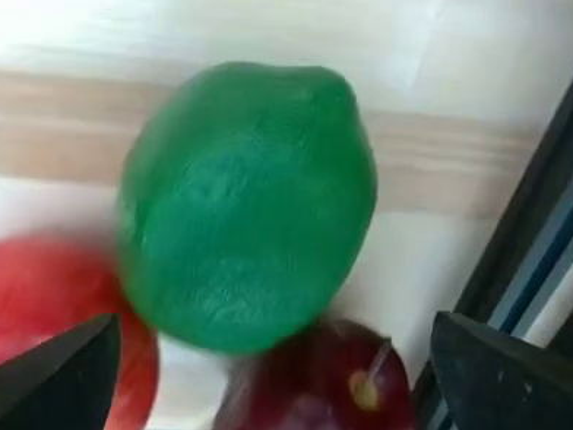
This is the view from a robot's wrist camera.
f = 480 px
With respect to the fingers, the red apple @ (313, 419) is located on the right.
Judging by the wrist camera, the tool tip reaches alignment with the red apple @ (313, 419) by moving down.
